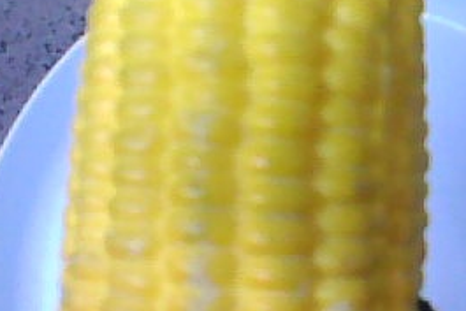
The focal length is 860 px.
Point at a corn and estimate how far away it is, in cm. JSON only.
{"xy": [247, 215], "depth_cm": 8.6}
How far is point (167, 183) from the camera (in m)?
0.09
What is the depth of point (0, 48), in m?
0.28
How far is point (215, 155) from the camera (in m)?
0.09
